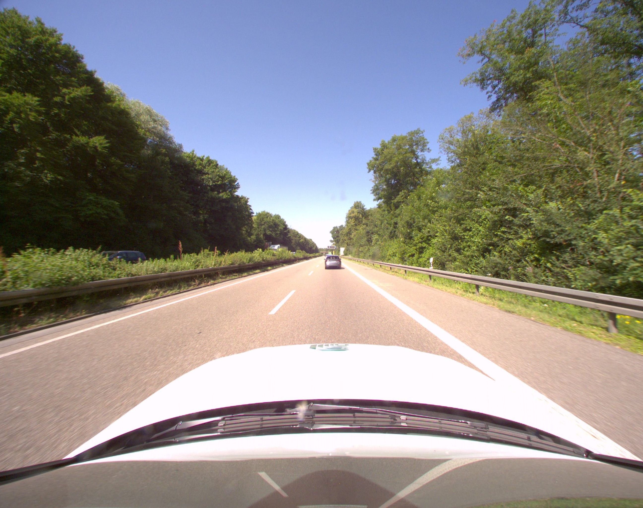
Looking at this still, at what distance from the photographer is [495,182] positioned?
9.59m

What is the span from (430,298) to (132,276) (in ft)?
33.1

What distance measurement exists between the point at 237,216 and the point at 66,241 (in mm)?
33179

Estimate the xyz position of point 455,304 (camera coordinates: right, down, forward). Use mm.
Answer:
(3770, 1485, 7025)

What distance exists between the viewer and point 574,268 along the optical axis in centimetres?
606

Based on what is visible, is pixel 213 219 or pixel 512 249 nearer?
pixel 512 249

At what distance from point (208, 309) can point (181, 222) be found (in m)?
39.1

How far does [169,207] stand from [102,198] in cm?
1177

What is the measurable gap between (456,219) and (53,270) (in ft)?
57.4

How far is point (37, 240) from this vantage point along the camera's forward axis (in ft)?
64.9

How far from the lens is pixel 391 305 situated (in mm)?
6982

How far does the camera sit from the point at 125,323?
5520 millimetres

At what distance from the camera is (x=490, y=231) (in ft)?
35.1

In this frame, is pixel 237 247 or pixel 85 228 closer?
pixel 85 228

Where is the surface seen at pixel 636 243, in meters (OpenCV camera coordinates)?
(7.00, -0.20, 5.42)

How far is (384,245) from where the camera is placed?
1214 inches

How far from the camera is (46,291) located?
5.73m

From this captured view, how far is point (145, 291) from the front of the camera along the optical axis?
884 centimetres

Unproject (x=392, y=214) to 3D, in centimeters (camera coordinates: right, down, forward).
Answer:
(1067, -611, 3888)

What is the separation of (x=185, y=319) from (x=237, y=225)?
52.2 meters

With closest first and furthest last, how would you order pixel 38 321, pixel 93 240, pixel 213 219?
pixel 38 321
pixel 93 240
pixel 213 219

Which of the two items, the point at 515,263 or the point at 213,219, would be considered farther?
the point at 213,219

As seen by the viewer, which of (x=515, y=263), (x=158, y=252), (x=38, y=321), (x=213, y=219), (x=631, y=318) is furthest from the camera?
(x=213, y=219)
